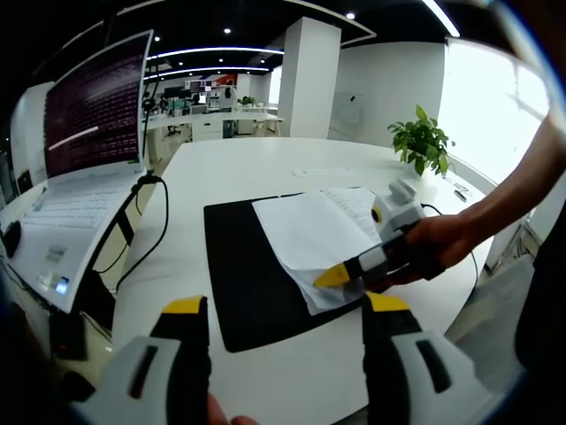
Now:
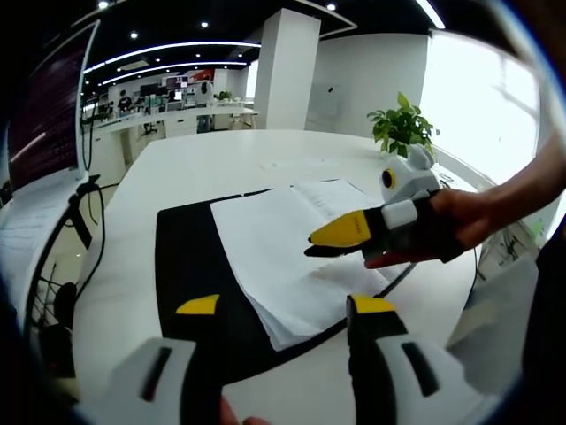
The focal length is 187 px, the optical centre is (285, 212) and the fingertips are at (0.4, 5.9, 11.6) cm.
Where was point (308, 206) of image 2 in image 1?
[336, 209]
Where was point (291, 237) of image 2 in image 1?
[323, 233]
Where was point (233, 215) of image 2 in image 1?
[273, 212]
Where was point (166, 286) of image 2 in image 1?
[218, 267]
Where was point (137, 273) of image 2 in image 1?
[187, 256]
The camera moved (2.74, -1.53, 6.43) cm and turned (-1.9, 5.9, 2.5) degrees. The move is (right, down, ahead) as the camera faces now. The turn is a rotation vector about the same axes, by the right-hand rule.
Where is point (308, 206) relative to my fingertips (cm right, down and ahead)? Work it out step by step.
In image 1: (336, 209)
Lens distortion: small
With the camera's turn undone = (336, 209) rotated by (1.9, -5.9, -2.5) degrees = (316, 201)
Parallax in x = 316 - 308 = 8 px, too small to triangulate
Estimated depth ≈ 37.0 cm
Right of the camera = (x - centre x) * depth / focal length = (308 - 285) * 37.0 / 187 = 4.6 cm
Down from the camera = (y - centre y) * depth / focal length = (206 - 212) * 37.0 / 187 = -1.2 cm
From the fingertips = (right, down, depth) - fingertips = (4.6, -1.2, 37.0) - (0.4, 5.9, 11.6) = (4.2, -7.1, 25.4) cm
Between the fingers? no
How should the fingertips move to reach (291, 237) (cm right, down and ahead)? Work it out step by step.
In image 1: (323, 233)
Lens distortion: small
With the camera's turn undone = (323, 233) rotated by (1.9, -5.9, -2.5) degrees = (304, 225)
Parallax in x = 304 - 291 = 13 px
Pixels from centre = 304 - 285 = 19 px
Depth = (focal length * move right - pixels from centre * move ahead) / parallax = (187 * 2.74 - 19 * 6.43) / 13 = (512.38 - 122.17) / 13 = 390.21 / 13 = 30.0 cm
Right of the camera = (x - centre x) * depth / focal length = (291 - 285) * 30.0 / 187 = 1.0 cm
Down from the camera = (y - centre y) * depth / focal length = (237 - 212) * 30.0 / 187 = 4.0 cm
From the fingertips = (right, down, depth) - fingertips = (1.0, 4.0, 30.0) - (0.4, 5.9, 11.6) = (0.6, -1.9, 18.4) cm
Between the fingers? no
